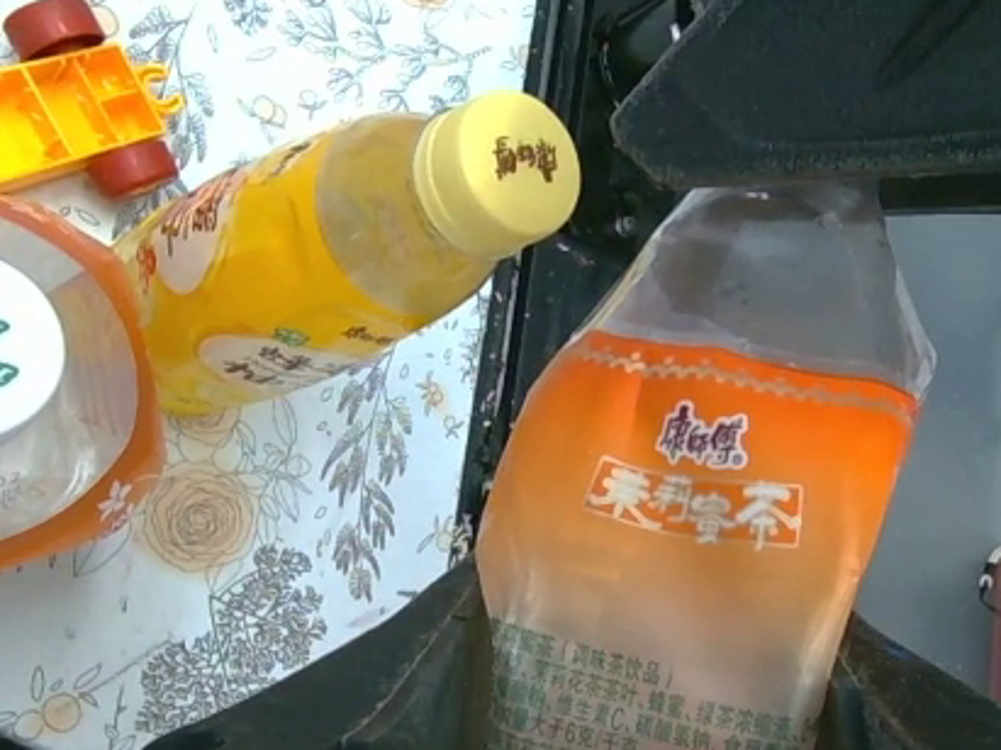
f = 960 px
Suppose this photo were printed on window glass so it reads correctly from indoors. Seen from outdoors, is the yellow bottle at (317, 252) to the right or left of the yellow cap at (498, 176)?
right
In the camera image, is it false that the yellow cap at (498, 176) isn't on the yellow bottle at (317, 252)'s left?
no
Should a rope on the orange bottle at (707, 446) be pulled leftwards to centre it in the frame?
yes
